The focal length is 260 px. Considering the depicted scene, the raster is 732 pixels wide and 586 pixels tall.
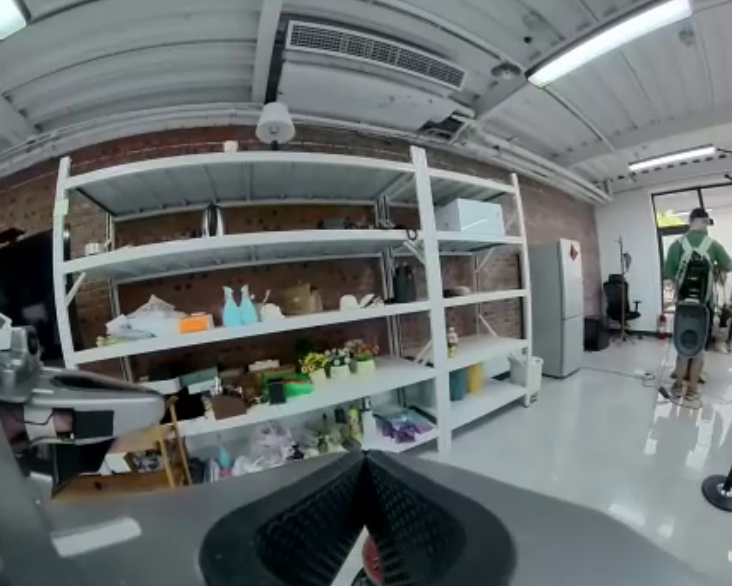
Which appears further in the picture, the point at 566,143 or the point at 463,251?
the point at 566,143

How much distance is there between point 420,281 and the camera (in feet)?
7.087

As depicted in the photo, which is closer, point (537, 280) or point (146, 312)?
point (146, 312)

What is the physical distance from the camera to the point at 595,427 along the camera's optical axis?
129.8cm

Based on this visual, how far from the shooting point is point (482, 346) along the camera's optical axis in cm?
183.3

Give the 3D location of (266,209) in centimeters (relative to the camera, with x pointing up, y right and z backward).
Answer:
(59.2, -68.8, -176.0)

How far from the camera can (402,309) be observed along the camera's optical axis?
1.373m

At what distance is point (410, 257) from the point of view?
7.036ft

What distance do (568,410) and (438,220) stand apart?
1.858m

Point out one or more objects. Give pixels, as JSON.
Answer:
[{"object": "vacuum cleaner", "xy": [372, 557]}]

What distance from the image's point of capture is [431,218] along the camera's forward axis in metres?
1.498

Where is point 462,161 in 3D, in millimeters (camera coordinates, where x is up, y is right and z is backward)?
(1405, 985, -2565)

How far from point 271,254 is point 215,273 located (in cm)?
44.2

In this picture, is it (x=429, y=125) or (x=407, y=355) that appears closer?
(x=407, y=355)

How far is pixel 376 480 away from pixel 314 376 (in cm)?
143.8

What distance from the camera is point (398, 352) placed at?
197.0 centimetres

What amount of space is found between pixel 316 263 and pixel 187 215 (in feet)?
3.081

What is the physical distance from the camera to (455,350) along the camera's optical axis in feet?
5.347
